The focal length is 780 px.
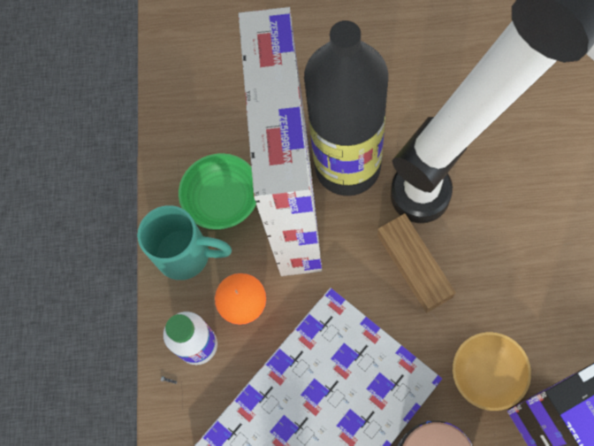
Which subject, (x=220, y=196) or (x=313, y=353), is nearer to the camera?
(x=313, y=353)

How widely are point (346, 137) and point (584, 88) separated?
398mm

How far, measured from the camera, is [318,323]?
3.037ft

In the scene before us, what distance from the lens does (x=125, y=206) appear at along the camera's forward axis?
197.3cm

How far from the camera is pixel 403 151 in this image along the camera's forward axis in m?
0.859

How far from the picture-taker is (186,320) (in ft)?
2.820

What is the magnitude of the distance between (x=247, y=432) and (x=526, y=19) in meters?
0.573

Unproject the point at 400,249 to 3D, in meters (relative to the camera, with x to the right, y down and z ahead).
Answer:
(0.128, 0.033, 0.951)

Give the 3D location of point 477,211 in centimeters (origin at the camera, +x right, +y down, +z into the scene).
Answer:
(23.2, -1.4, 98.8)

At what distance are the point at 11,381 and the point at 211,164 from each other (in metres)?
1.096

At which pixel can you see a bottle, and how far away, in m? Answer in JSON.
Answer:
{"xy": [346, 111], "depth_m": 0.786}

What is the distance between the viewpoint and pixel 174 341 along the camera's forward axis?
85.7cm

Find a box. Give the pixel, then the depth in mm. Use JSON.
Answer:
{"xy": [581, 411], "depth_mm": 715}

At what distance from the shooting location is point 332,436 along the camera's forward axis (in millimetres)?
882

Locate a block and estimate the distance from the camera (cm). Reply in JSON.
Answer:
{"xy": [415, 263], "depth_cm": 94.4}

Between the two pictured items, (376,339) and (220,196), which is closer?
(376,339)

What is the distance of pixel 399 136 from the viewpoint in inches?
40.55

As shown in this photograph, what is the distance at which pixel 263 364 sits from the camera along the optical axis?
3.098ft

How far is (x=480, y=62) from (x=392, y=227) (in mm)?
351

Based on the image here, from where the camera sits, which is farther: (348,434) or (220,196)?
(220,196)

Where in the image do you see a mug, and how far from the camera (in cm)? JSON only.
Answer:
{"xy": [172, 238], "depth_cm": 100.1}
